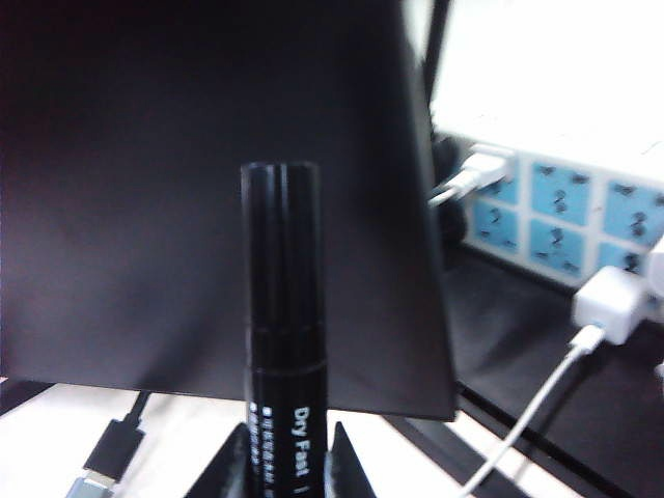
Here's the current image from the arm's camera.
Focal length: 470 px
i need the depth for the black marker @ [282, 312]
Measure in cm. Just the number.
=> 8.3
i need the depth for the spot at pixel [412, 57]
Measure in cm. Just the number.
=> 10.9
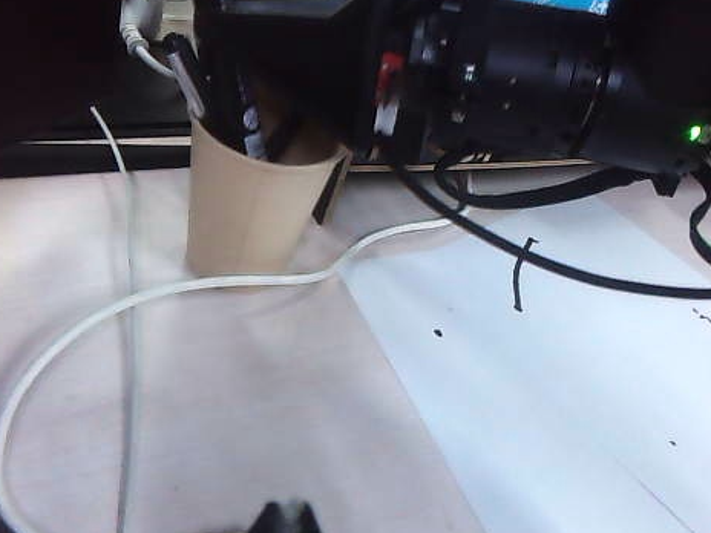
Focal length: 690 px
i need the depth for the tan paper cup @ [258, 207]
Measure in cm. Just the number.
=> 32.1
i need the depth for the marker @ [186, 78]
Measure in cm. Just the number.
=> 28.6
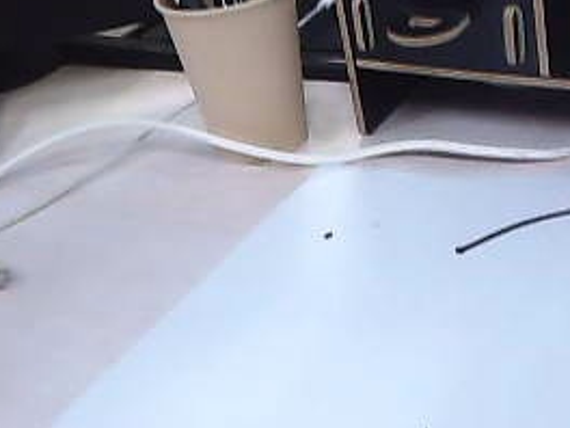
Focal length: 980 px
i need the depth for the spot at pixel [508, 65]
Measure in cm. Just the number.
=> 46.2
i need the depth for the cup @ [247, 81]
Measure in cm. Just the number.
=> 50.5
